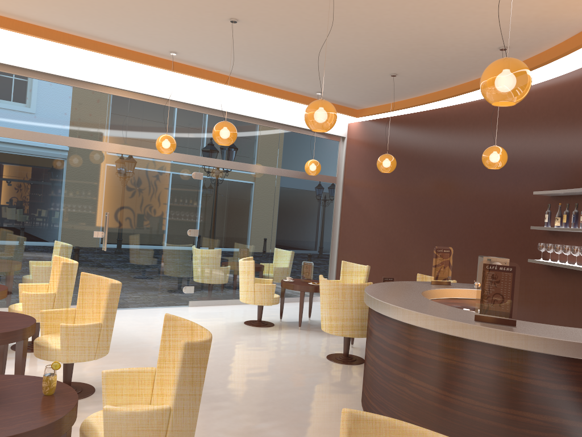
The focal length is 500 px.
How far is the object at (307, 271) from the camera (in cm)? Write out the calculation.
Endpoints: (308, 261), (306, 279)
Real size: about 30.4 cm
Size in pixels = sqrt((308 - 306)^2 + (279 - 261)^2) = 18 px
Depth = focal length * real size / size in pixels = 500 * 30.4 / 18 = 844.4 cm
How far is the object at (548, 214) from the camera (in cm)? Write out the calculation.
Endpoints: (549, 203), (548, 227)
Real size: about 29.3 cm
Size in pixels = sqrt((549 - 548)^2 + (227 - 203)^2) = 24 px
Depth = focal length * real size / size in pixels = 500 * 29.3 / 24 = 610.4 cm
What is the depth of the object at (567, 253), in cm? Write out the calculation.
Endpoints: (566, 245), (566, 264)
Real size: about 22.6 cm
Size in pixels = 264 - 245 = 19 px
Depth = focal length * real size / size in pixels = 500 * 22.6 / 19 = 594.7 cm
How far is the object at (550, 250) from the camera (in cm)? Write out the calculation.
Endpoints: (551, 243), (548, 261)
Real size: about 22.7 cm
Size in pixels = sqrt((551 - 548)^2 + (261 - 243)^2) = 18 px
Depth = focal length * real size / size in pixels = 500 * 22.7 / 18 = 630.6 cm
